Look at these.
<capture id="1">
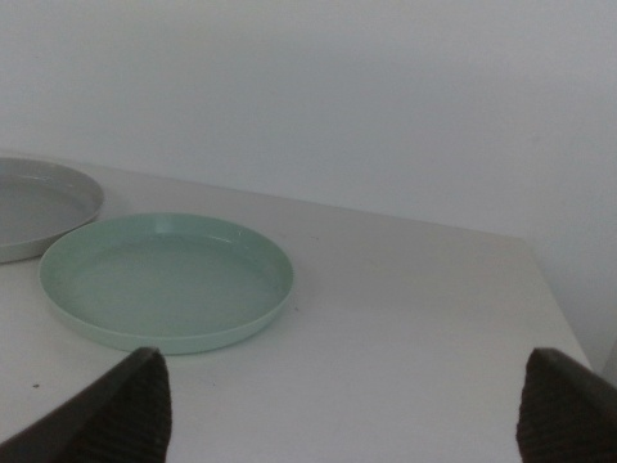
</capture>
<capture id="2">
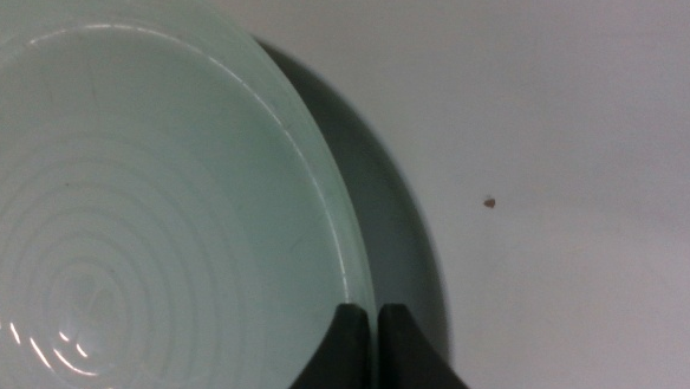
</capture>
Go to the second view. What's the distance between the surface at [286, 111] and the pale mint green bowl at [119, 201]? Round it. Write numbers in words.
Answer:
Five centimetres
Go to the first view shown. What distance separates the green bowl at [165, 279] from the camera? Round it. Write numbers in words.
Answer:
Forty-six centimetres
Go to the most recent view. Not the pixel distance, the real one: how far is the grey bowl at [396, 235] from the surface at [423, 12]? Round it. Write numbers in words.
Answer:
Six centimetres
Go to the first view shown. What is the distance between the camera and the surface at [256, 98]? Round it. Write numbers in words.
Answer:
Sixty-one centimetres
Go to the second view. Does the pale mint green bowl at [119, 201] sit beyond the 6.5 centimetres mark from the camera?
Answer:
Yep
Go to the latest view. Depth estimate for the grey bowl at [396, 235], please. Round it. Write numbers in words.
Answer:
Fifteen centimetres
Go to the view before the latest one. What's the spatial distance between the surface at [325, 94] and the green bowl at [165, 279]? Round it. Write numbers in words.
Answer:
Twenty-six centimetres
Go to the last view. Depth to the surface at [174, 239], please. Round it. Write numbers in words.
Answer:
Fourteen centimetres
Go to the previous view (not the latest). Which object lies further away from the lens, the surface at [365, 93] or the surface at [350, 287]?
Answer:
The surface at [365, 93]
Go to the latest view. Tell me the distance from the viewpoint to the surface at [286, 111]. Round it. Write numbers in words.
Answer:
Sixteen centimetres
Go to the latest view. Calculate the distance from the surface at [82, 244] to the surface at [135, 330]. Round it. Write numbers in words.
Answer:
Three centimetres
